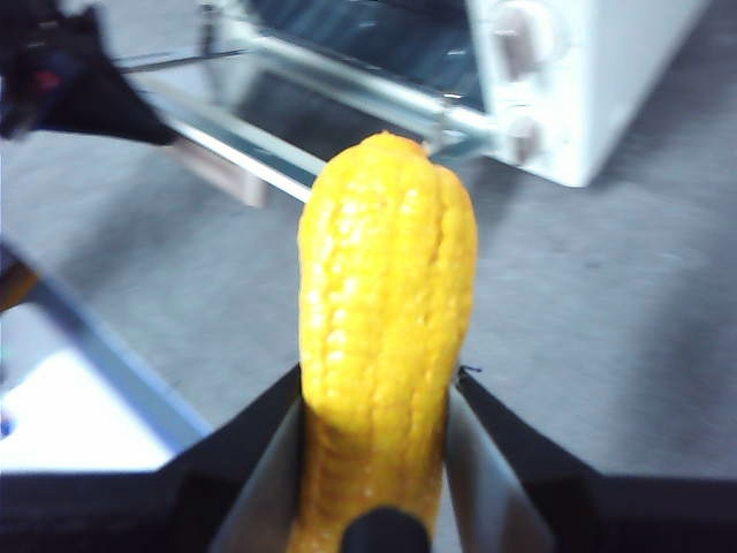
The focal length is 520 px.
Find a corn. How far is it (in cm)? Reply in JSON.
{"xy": [386, 346], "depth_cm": 10.0}
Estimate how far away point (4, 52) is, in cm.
28.4
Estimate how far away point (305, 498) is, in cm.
10.9
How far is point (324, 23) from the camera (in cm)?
50.5
